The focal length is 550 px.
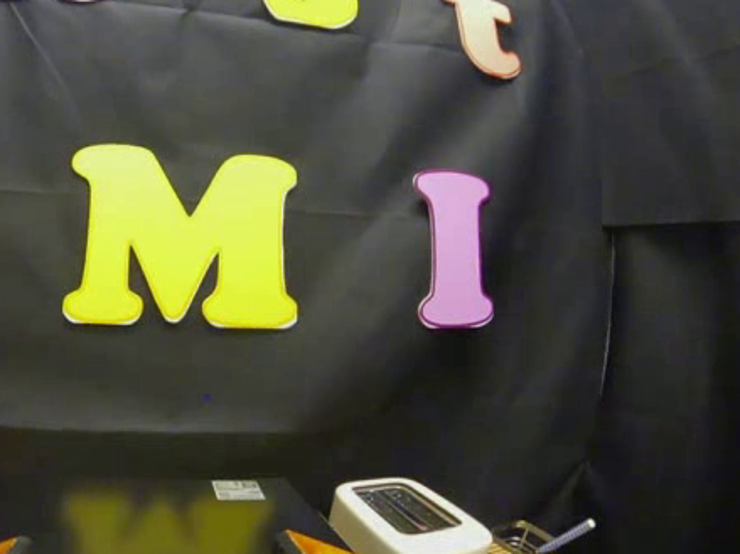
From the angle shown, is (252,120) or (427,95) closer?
(252,120)

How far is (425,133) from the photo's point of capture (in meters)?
0.885

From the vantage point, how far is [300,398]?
0.727m

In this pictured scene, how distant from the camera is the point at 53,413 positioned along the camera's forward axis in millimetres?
563

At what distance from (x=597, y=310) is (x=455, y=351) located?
32.3 centimetres

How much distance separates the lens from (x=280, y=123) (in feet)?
2.605

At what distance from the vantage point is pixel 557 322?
0.927 m

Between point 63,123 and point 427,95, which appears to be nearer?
point 63,123

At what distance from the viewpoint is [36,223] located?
1.925 ft

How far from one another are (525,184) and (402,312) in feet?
1.180

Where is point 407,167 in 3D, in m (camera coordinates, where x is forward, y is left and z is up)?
(0.859, -0.068, 0.196)

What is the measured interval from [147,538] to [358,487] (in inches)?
11.21

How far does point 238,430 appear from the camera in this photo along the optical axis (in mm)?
680

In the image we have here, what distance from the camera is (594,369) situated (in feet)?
3.119

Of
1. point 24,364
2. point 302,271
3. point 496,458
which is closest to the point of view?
point 24,364

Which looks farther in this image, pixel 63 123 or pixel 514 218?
pixel 514 218

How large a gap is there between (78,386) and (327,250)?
407 mm

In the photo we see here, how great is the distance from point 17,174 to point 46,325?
23.8 cm

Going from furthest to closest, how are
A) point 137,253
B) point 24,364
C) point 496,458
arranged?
point 496,458, point 137,253, point 24,364

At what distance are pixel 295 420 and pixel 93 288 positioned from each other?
0.344m

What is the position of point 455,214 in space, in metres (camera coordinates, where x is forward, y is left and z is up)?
(0.856, -0.142, 0.111)

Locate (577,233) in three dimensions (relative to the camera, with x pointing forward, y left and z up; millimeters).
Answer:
(948, -394, 93)

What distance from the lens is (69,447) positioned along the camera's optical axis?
0.568 m
